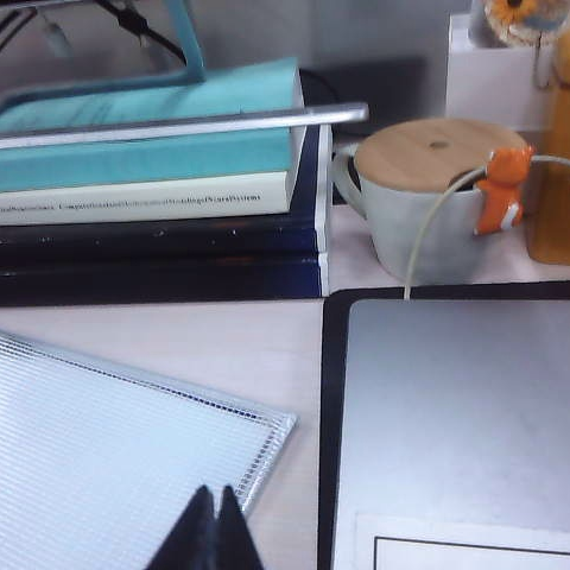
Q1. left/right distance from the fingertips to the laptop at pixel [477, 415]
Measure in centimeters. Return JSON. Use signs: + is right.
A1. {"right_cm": 9.5}

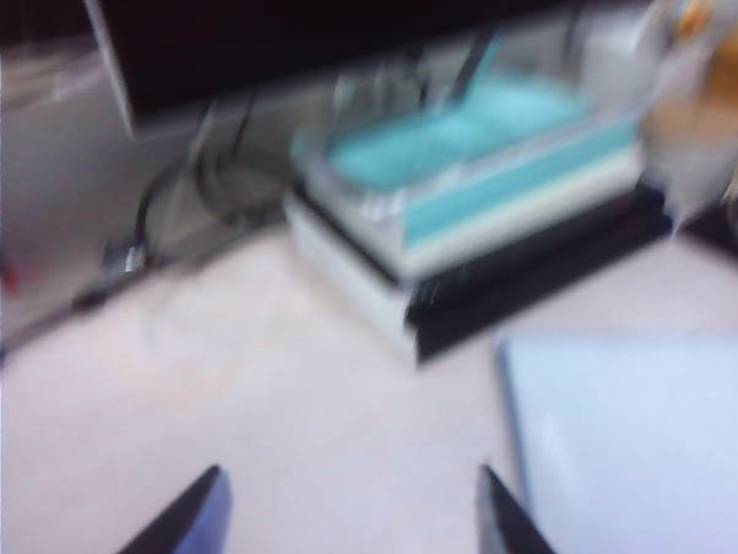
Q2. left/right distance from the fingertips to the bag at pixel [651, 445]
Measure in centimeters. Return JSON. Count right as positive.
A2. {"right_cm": 15.6}

